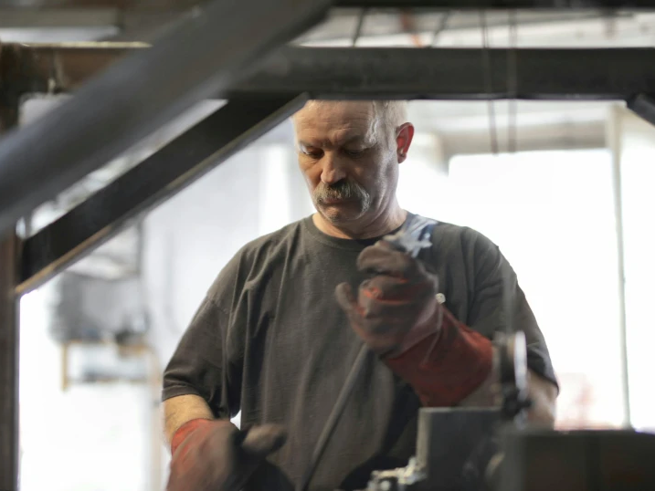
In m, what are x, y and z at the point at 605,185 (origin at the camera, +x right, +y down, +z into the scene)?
(0.75, -0.16, 2.01)

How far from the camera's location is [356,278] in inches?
47.1

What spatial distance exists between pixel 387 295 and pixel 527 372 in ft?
0.80

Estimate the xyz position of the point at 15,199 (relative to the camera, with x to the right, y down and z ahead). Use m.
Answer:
(-0.20, -0.03, 0.48)

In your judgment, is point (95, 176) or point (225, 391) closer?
point (225, 391)

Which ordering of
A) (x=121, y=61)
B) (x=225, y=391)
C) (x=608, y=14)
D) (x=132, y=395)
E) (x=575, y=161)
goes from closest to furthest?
1. (x=121, y=61)
2. (x=608, y=14)
3. (x=225, y=391)
4. (x=575, y=161)
5. (x=132, y=395)

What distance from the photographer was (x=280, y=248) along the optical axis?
49.5 inches

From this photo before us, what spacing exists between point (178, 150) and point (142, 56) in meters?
0.40

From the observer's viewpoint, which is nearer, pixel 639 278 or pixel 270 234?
pixel 270 234

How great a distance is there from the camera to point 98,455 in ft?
7.51

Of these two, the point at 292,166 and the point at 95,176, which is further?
the point at 292,166

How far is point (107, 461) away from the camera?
7.48 feet

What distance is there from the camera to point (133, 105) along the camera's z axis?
1.60ft

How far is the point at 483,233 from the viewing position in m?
1.24

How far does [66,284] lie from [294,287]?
129cm

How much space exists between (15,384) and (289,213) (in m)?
1.29

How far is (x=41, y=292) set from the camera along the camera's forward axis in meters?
2.29

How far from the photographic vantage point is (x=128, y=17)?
33.3 inches

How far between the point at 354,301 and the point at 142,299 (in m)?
1.26

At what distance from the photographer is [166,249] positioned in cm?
227

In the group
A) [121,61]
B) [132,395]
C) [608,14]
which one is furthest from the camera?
[132,395]

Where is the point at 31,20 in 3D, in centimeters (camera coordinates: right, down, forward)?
(-41, -31, 103)

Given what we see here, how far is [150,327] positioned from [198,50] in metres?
1.82
